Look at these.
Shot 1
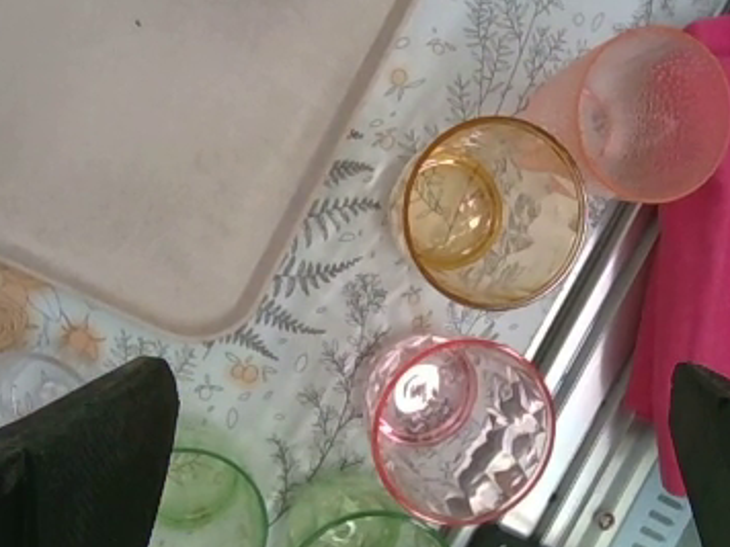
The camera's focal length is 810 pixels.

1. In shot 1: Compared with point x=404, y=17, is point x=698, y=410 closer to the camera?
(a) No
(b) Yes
b
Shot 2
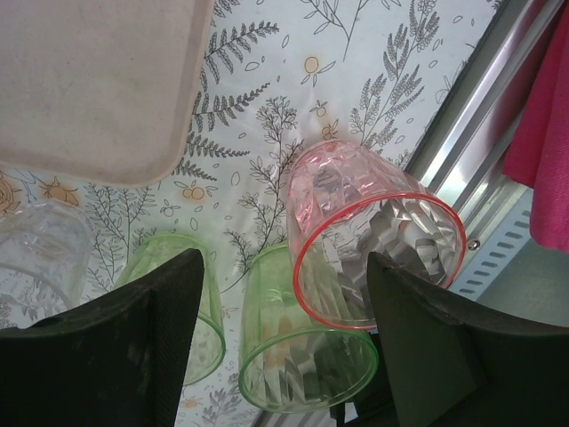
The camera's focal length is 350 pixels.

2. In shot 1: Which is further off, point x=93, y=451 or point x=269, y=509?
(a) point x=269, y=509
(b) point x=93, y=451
a
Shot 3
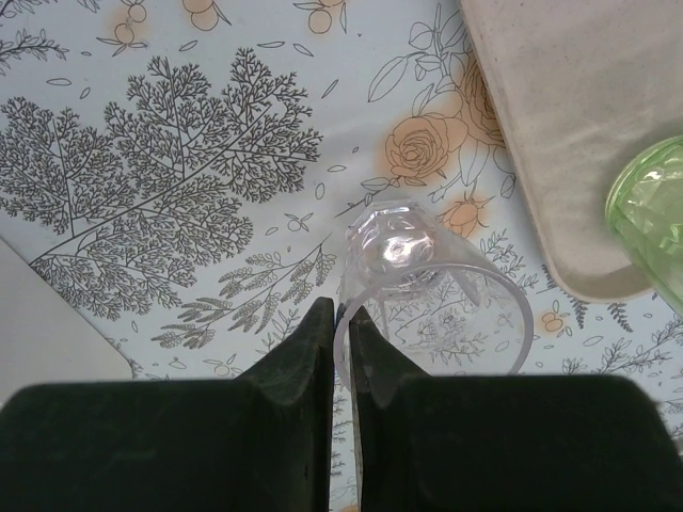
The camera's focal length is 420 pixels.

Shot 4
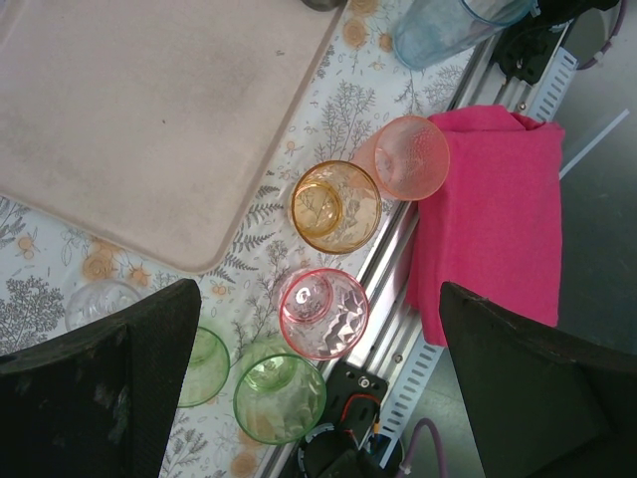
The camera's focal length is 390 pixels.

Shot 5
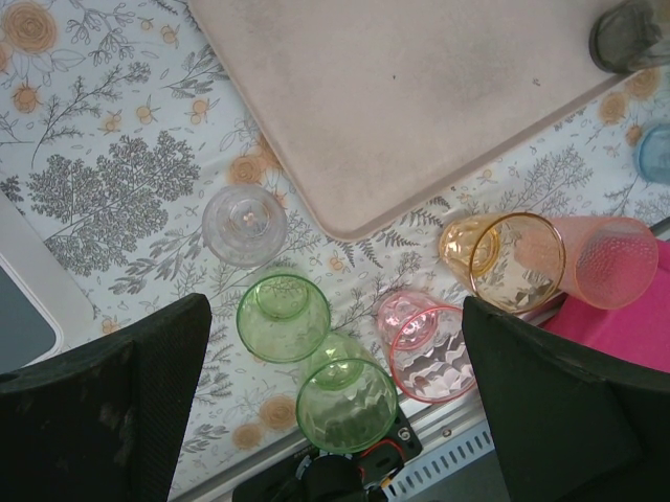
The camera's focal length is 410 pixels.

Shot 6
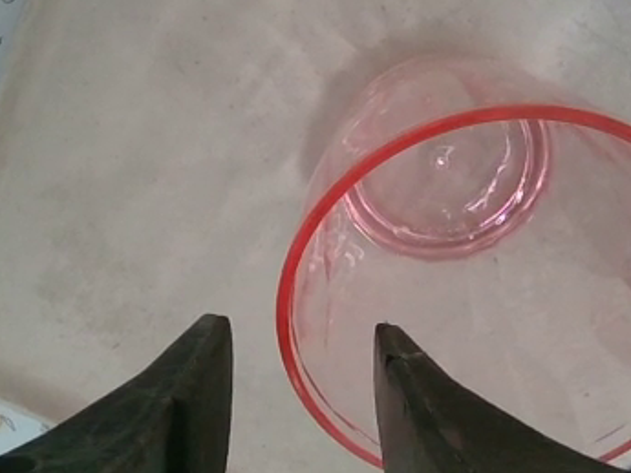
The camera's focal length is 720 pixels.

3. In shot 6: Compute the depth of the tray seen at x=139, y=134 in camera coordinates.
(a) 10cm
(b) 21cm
b
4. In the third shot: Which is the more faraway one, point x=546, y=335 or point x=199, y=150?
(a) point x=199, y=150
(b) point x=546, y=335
b
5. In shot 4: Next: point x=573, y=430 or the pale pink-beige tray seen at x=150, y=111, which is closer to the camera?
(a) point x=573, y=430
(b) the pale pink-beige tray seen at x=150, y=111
a
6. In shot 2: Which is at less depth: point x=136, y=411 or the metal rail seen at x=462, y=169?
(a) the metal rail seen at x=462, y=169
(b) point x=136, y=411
b
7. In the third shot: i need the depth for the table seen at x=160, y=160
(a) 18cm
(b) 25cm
a
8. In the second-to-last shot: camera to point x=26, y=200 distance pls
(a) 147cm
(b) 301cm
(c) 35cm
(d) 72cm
c
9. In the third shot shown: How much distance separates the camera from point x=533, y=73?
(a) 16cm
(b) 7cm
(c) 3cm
a
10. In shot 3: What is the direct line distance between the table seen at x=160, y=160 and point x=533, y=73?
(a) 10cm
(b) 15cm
b
